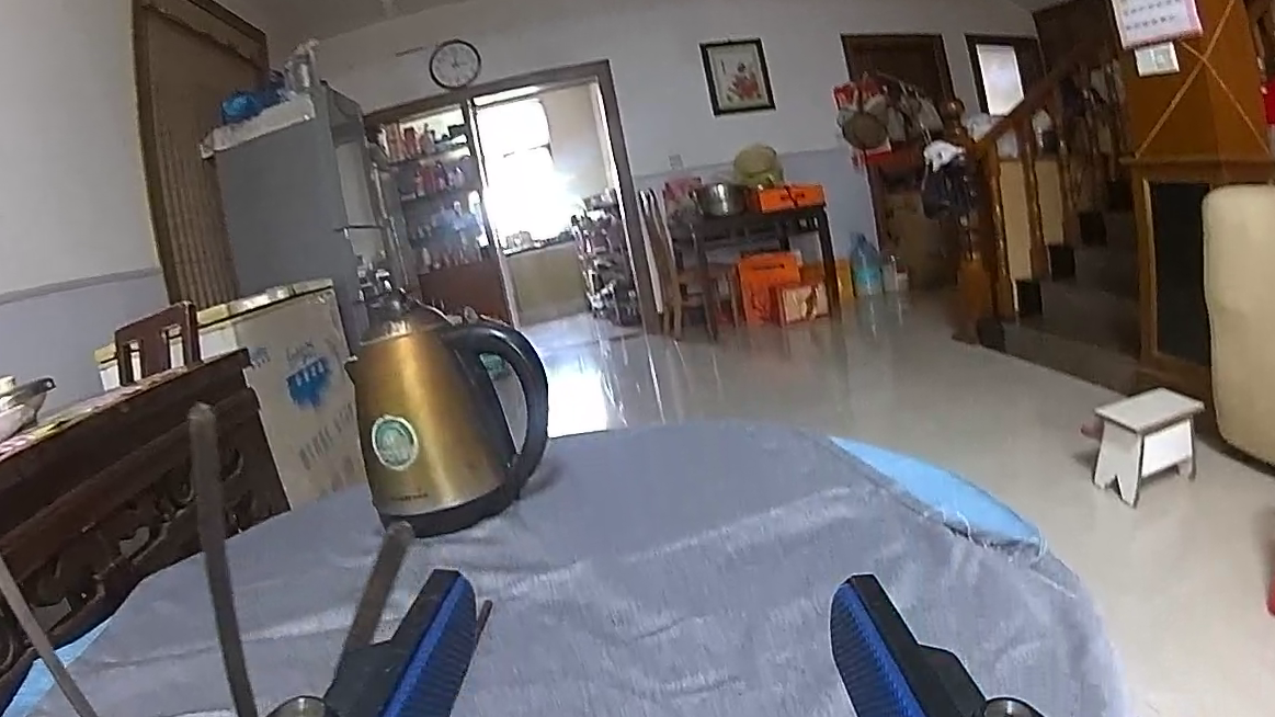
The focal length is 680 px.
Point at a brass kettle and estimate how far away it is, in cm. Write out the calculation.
Location: (444, 463)
Edges: (437, 311), (472, 523)
Size in pixels = √((472 - 437)² + (523 - 311)²) = 215 px
Physical size ≈ 21.2 cm
Depth = focal length · physical size / size in pixels = 680 · 21.2 / 215 = 67.1 cm
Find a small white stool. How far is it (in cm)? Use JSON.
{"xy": [1150, 433], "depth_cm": 135.6}
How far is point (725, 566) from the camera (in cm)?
48.6
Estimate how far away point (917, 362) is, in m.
2.972
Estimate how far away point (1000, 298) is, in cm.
292.3
